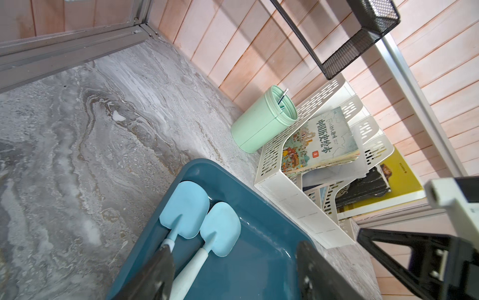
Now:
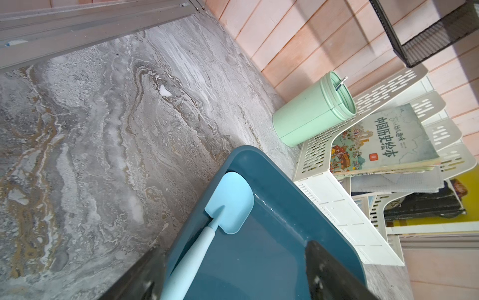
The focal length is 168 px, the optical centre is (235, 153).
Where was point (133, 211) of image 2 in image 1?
[89, 234]
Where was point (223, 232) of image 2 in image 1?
[183, 238]
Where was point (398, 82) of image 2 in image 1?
[328, 90]
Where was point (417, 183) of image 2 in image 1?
[352, 171]
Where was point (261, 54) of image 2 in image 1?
[216, 72]
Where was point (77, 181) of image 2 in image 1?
[26, 214]
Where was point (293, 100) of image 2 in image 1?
[246, 112]
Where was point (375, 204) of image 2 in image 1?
[328, 194]
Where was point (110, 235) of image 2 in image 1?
[65, 261]
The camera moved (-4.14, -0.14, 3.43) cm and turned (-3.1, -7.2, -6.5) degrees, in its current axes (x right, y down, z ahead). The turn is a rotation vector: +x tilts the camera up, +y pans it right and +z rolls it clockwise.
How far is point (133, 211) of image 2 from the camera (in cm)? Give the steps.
Same point in image 1: (89, 234)
Lens distortion: small, but non-square pixels can throw off triangulation
Depth by eye ~ 19.9 cm
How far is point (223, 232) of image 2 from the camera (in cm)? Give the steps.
Same point in image 1: (183, 238)
Lens distortion: small, but non-square pixels can throw off triangulation
Depth by eye ~ 25.2 cm
